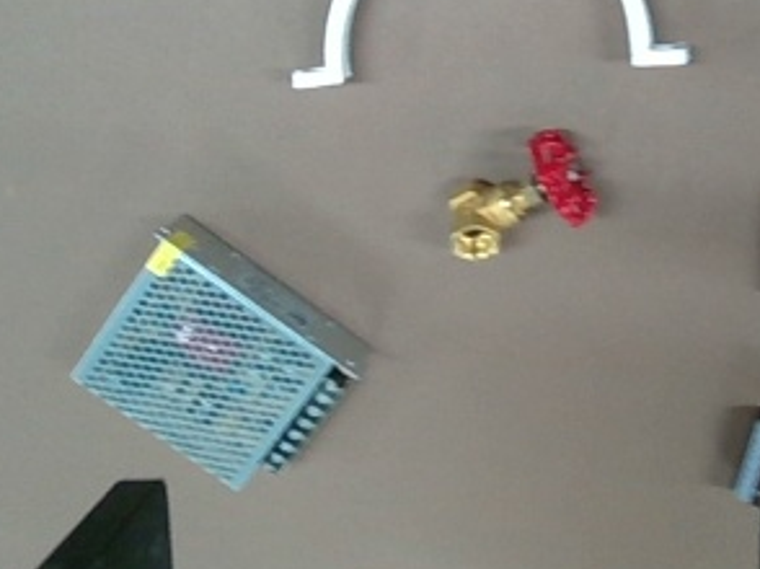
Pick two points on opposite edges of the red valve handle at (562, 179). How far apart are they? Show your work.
Physical size: about 5.0 cm
Edge pixels: (539, 132), (584, 223)
Size in pixels = sqrt((584 - 539)^2 + (223 - 132)^2) = 102 px
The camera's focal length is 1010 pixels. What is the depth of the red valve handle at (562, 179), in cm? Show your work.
Distance from the camera = focal length * physical size / size in pixels = 1010 * 5.0 / 102 = 49.5 cm
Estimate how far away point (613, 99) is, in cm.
52.5
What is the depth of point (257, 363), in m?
0.532
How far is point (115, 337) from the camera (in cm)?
53.2
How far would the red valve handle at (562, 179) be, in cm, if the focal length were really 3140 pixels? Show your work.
Distance from the camera = focal length * physical size / size in pixels = 3140 * 5.0 / 102 = 153.9 cm
